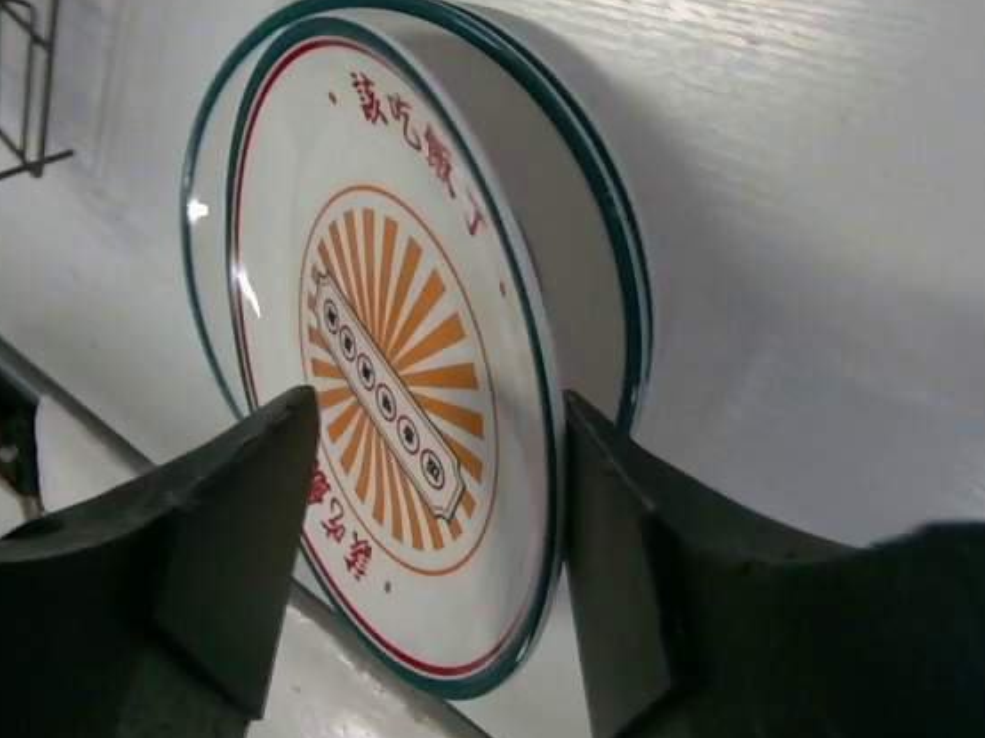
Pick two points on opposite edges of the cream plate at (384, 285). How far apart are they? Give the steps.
Real size ≈ 17.1 cm
Edges: (331, 17), (459, 696)
Apparent size = √((459 − 331)² + (696 − 17)²) = 691 px
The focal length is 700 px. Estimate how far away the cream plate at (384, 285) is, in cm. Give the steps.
Distance from the camera = focal length × real size / apparent size = 700 × 17.1 / 691 = 17.3 cm
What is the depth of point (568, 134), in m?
0.159
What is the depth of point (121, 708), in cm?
7.0
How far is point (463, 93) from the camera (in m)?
0.162
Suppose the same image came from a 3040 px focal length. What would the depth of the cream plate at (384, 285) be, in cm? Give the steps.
Distance from the camera = focal length × real size / apparent size = 3040 × 17.1 / 691 = 75.2 cm
